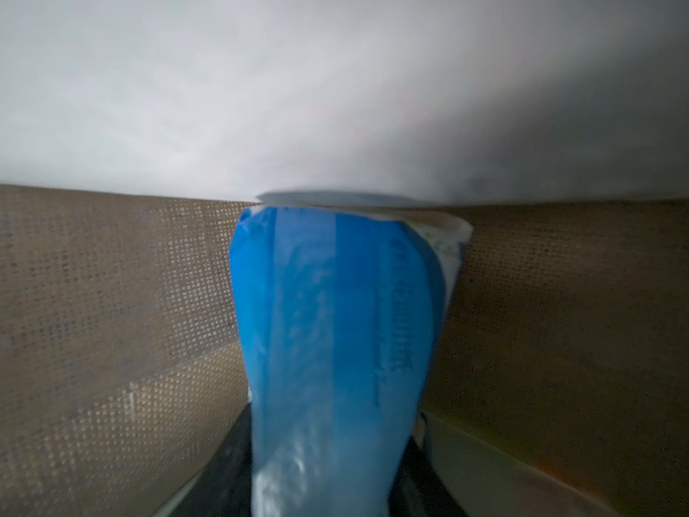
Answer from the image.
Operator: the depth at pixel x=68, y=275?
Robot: ~89 mm
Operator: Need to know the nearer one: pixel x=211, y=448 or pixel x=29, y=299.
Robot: Pixel x=29, y=299
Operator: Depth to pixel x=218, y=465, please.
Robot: ~66 mm
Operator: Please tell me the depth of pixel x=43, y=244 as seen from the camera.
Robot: ~82 mm
